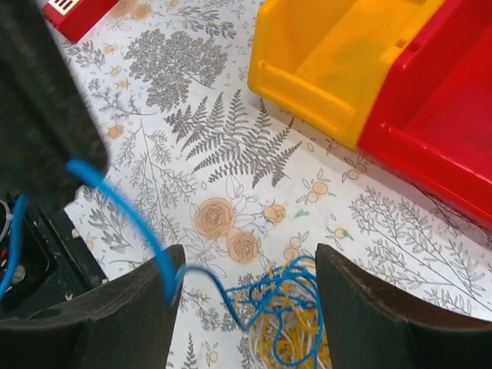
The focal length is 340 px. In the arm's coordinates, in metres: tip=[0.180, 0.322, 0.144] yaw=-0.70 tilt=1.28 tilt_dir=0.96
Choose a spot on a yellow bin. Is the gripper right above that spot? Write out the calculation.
Yellow bin: pixel (325, 55)
Where the gripper would land: (249, 253)
Offset right in the image ≈ 0.039 m
Offset up in the image ≈ 0.226 m
Image right, in the arm's axes = (cos(yaw), sin(yaw)) = (cos(-0.70), sin(-0.70)) = (0.765, -0.644)
Image up, in the arm's axes = (-sin(yaw), cos(yaw)) = (0.644, 0.765)
Move = offset right * image right + offset up * image up = 0.039 * (0.765, -0.644) + 0.226 * (0.644, 0.765) = (0.175, 0.148) m
Goal = tip + move = (0.180, 0.322) + (0.175, 0.148) = (0.355, 0.470) m
Length of the move = sqrt(0.175^2 + 0.148^2) = 0.229 m
Lined up (within 0.02 m)? 0.229 >= 0.02, so no
